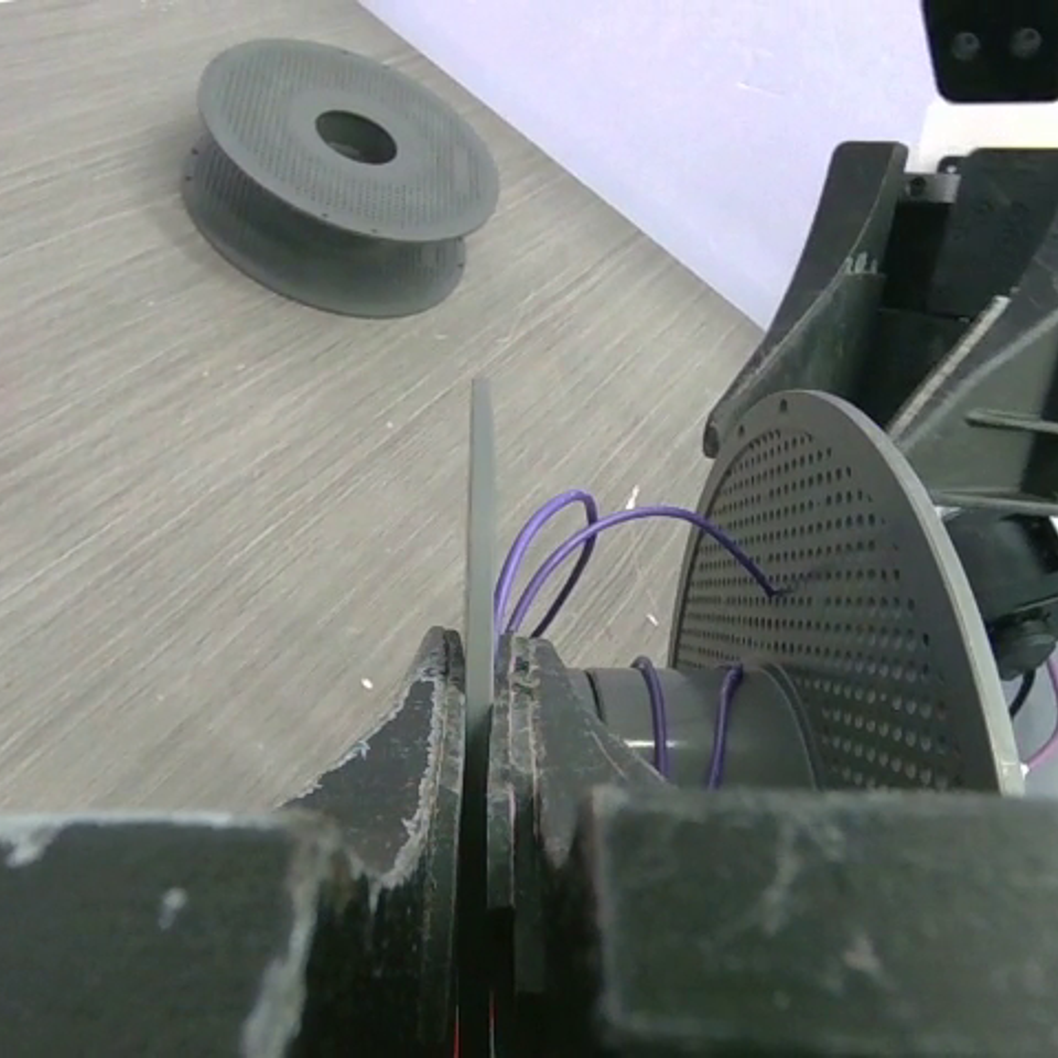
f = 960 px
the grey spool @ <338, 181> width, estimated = 172 millimetres
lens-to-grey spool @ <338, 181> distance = 579 millimetres
